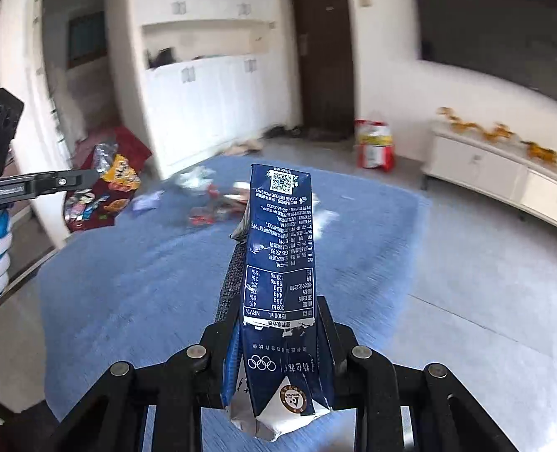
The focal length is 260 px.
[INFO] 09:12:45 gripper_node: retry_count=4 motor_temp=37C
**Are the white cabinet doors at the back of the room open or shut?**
The white cabinet doors are shut.

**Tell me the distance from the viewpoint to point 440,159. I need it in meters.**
1.24 metres

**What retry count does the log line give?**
4 retries

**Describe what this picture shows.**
A black gripper holds a dark blue carton with white printing in front of a blue-topped table with packets on it, in a bright room with white cabinets, while another gripper at the left holds a shiny red and yellow packet.

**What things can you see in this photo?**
A dark blue carton, black gripper jaws, a blue-topped table, colourful packets, white cabinets, a dark door and a dark screen.

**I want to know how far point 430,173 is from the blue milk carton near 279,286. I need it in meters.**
1.57 metres

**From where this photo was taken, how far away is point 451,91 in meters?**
1.16 metres

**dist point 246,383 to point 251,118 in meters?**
2.70 metres

